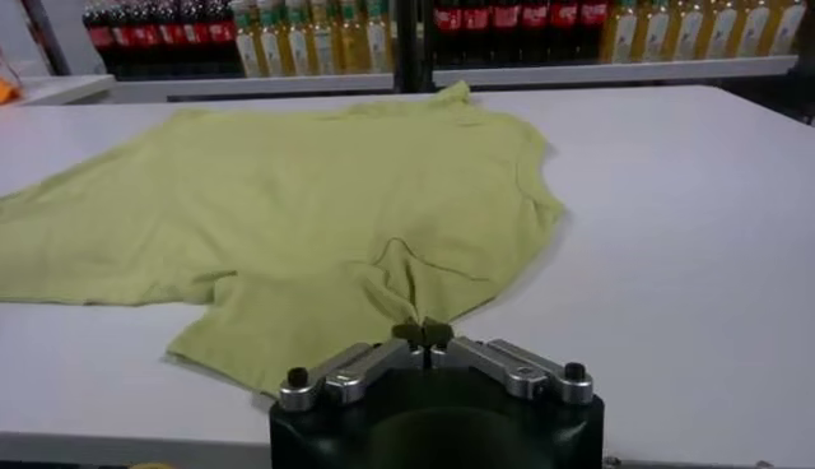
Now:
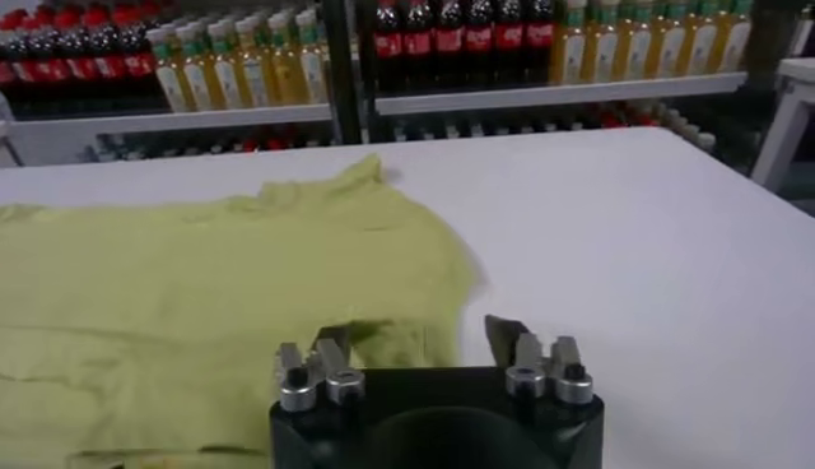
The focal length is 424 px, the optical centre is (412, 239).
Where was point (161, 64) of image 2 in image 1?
[240, 32]
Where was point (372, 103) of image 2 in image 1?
[429, 75]
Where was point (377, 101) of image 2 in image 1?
[434, 73]
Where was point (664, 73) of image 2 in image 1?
[713, 54]
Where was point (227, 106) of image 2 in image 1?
[296, 73]
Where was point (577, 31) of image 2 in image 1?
[630, 11]
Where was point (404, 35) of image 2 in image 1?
[464, 10]
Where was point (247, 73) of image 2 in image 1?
[317, 42]
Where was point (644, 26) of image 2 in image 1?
[697, 7]
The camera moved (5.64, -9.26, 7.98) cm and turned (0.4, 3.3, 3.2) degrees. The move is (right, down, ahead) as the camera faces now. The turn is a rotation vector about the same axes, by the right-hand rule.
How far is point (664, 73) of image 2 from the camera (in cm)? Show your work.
Match in image 1: (713, 54)
Lens distortion: small
Without the rotation = (713, 54) rotated by (-0.4, -3.3, -3.2) degrees = (667, 49)
Parallax in y = 49 - 73 = -24 px
Pixels from centre = 49 - 239 = -190 px
Depth = (focal length * move down - pixels from centre * move ahead) / parallax = (424 * (-9.26) - (-190) * 7.98) / (-24) = (-3926.24 - (-1516.2)) / (-24) = -2410.04 / (-24) = 100.4 cm
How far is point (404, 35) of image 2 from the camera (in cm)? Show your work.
Match in image 1: (464, 10)
Lens distortion: small
Without the rotation = (464, 10) rotated by (-0.4, -3.3, -3.2) degrees = (427, 13)
Parallax in x = 427 - 404 = 23 px
Pixels from centre = 427 - 412 = 15 px
Depth = (focal length * move right - pixels from centre * move ahead) / parallax = (424 * 5.64 - 15 * 7.98) / 23 = (2391.36 - 119.7) / 23 = 2271.66 / 23 = 98.8 cm
